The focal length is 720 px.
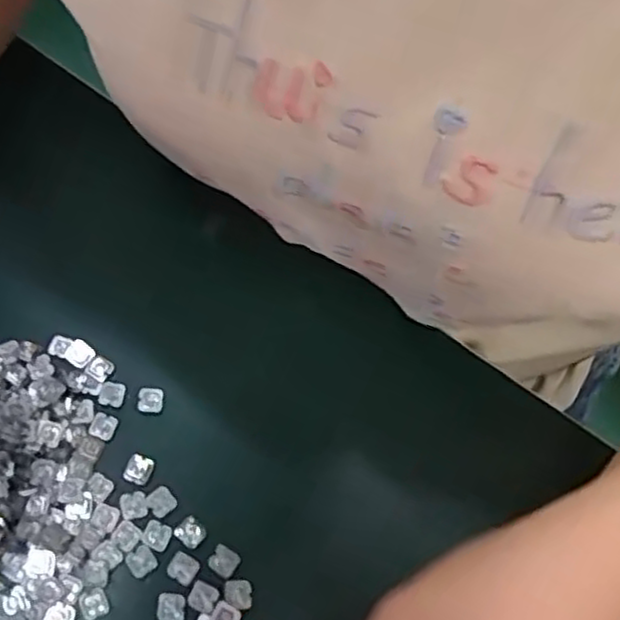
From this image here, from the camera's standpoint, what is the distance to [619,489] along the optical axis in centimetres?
23.5

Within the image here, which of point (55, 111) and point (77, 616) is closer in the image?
point (77, 616)

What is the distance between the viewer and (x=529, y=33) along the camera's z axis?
0.191m

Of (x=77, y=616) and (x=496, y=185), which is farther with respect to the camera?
(x=77, y=616)

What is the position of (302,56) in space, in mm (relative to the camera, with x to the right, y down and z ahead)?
(-3, -77, 224)

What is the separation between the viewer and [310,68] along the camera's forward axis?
0.736 feet

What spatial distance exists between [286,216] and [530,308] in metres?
0.102

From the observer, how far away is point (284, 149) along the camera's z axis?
251 millimetres

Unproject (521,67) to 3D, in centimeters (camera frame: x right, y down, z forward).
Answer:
(5.5, -6.4, 19.7)

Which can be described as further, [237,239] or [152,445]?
[237,239]

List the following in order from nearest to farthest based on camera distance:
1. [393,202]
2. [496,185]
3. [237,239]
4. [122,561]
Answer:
[496,185], [393,202], [122,561], [237,239]

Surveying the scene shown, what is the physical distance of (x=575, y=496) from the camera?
23.9 centimetres

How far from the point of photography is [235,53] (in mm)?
230

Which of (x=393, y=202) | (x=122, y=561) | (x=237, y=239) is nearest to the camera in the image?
(x=393, y=202)

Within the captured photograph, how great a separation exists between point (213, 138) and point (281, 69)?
1.70 inches

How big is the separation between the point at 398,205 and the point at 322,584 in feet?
0.511

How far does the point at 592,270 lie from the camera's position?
0.747 ft

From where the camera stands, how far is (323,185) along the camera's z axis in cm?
26.0

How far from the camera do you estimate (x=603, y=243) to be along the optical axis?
0.716 feet

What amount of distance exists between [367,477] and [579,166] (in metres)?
0.166

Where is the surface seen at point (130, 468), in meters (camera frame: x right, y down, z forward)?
(-0.074, 0.065, 0.291)

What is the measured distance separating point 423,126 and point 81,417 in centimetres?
17.9

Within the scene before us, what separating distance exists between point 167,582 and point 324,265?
0.521 ft
